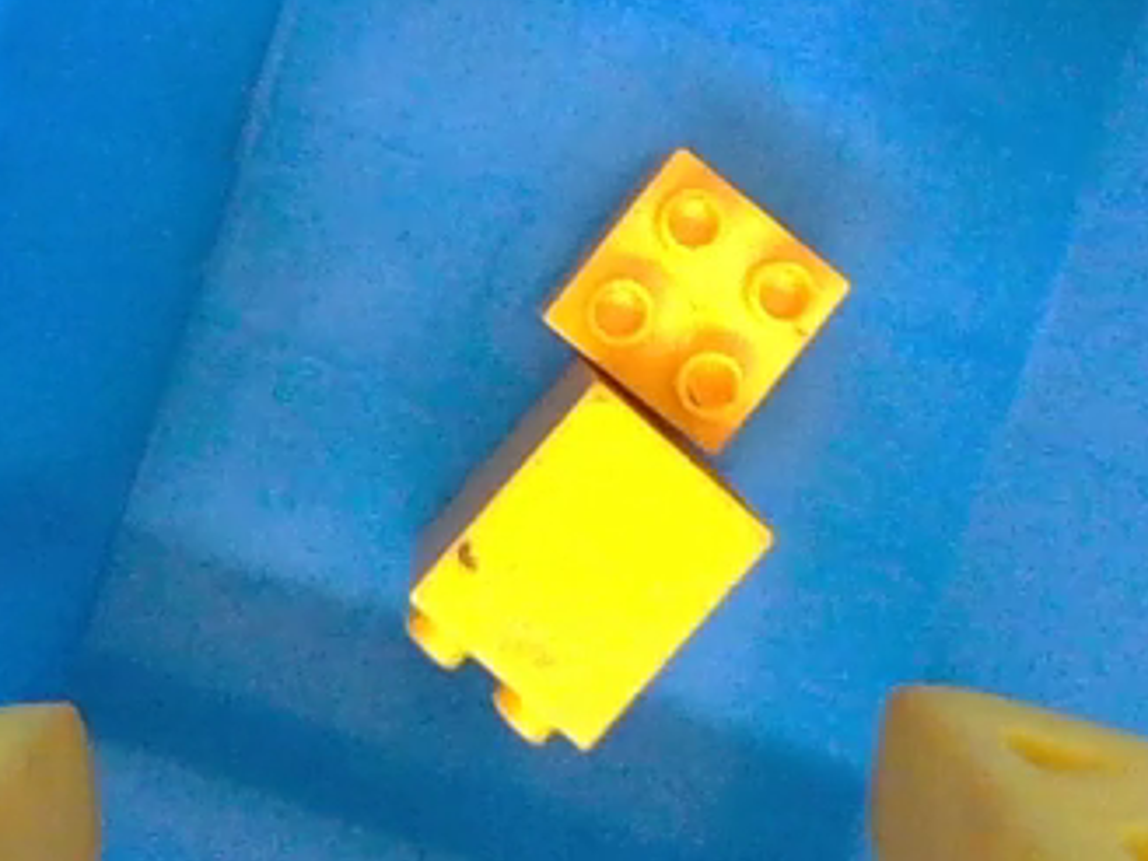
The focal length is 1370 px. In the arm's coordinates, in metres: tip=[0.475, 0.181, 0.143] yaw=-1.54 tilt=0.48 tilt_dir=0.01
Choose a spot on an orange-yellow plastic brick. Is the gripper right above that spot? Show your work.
Orange-yellow plastic brick: at (694, 299)
Where the gripper would land: (473, 540)
Offset right in the picture ≈ 0.032 m
Offset up in the picture ≈ 0.031 m
Picture right, in the arm's axes = (cos(yaw), sin(yaw)) = (cos(-1.54), sin(-1.54)) = (0.031, -1.000)
Picture up, in the arm's axes = (-sin(yaw), cos(yaw)) = (1.000, 0.031)
Move = offset right * picture right + offset up * picture up = 0.032 * (0.031, -1.000) + 0.031 * (1.000, 0.031) = (0.032, -0.031) m
Target = tip + move = (0.475, 0.181) + (0.032, -0.031) = (0.507, 0.150) m
Distance to move = sqrt(0.032^2 + (-0.031)^2) = 0.045 m
Lined up (within 0.02 m)? 0.045 >= 0.02, so no
